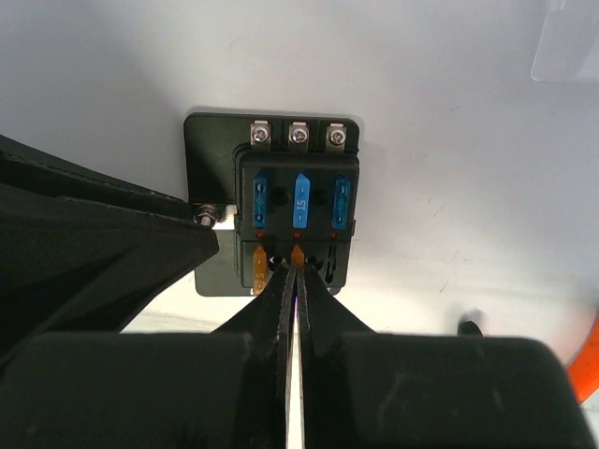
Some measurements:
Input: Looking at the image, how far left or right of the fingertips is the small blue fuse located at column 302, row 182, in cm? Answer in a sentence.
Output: Measured left/right from the fingertips, the small blue fuse located at column 302, row 182 sits 0.6 centimetres right.
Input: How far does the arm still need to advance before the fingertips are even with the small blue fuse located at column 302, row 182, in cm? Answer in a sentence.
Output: Looking down the gripper's axis, the fingertips are behind the small blue fuse located at column 302, row 182 by 1.6 centimetres.
